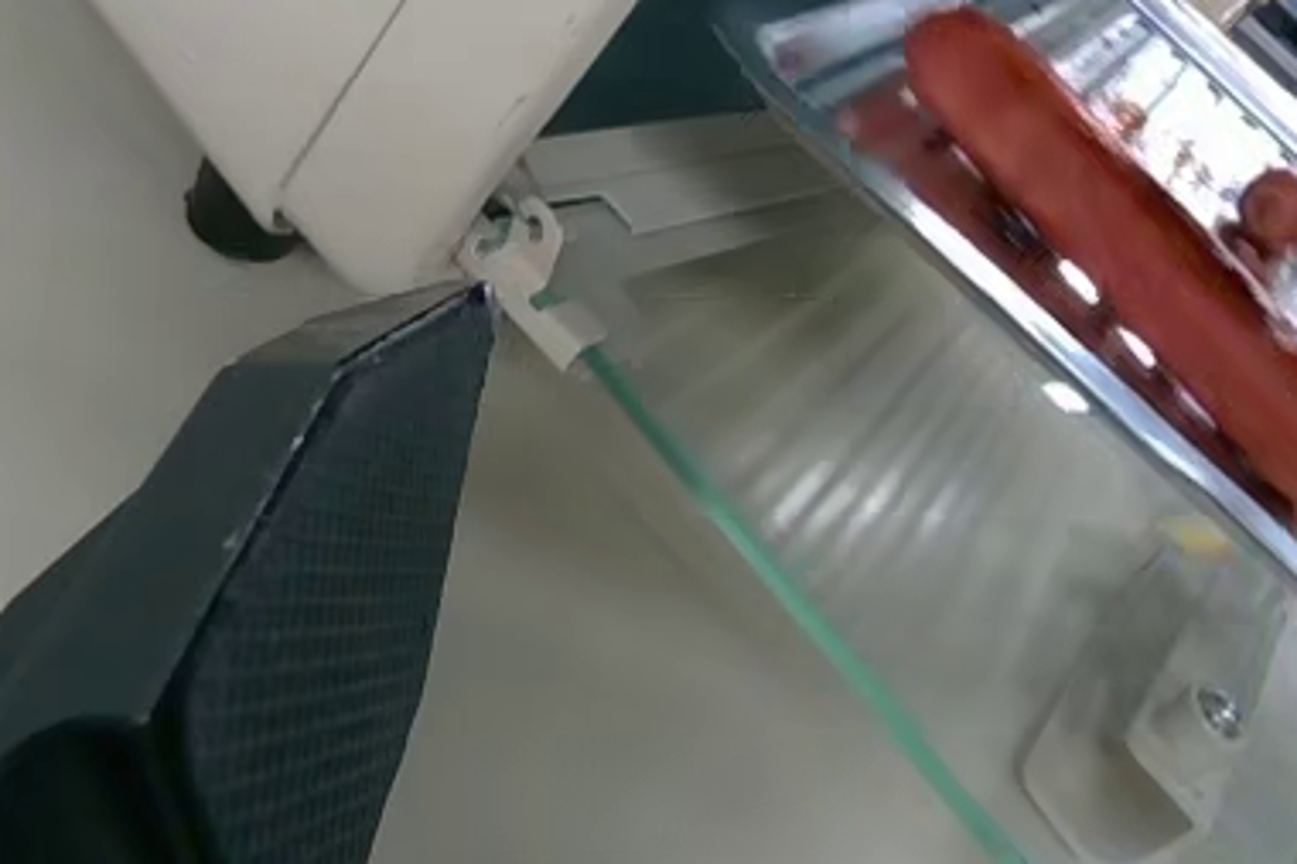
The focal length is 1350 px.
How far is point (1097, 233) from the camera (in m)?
0.229
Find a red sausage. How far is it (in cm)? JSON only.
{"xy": [1179, 291], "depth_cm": 22.4}
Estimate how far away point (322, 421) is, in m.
0.073
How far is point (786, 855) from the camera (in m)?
0.219
